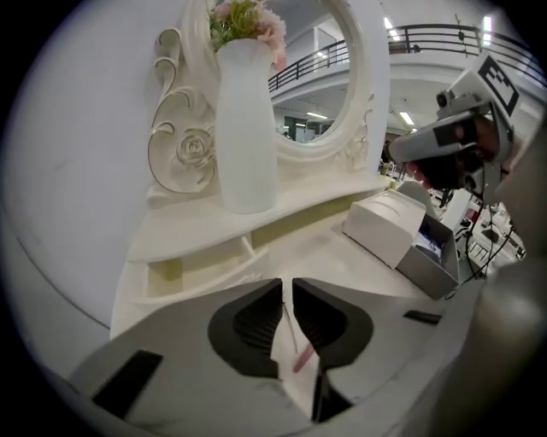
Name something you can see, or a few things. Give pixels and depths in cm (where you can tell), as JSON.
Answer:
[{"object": "brush", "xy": [303, 359]}, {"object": "shallow cubby", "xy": [197, 264], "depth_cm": 18.9}, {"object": "open grey box", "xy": [428, 260]}]

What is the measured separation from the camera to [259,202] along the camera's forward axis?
0.188m

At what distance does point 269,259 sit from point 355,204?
0.671 ft

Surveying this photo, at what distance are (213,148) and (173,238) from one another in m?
0.158

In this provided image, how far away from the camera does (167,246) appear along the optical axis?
0.127m

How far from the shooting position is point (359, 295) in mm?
67

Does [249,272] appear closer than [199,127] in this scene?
Yes

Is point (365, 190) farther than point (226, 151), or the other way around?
point (365, 190)

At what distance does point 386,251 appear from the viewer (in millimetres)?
203

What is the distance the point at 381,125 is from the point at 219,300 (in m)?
0.876

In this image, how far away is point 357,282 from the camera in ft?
0.607

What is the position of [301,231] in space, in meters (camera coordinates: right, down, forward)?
(0.047, 0.036, 0.298)

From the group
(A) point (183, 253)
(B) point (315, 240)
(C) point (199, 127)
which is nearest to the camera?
(A) point (183, 253)

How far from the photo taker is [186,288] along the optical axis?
6.05 inches

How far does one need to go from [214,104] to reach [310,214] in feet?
1.080

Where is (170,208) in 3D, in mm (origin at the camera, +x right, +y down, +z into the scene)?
(-205, -14, 197)

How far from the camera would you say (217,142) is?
0.476 ft

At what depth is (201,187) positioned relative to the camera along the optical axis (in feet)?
0.721
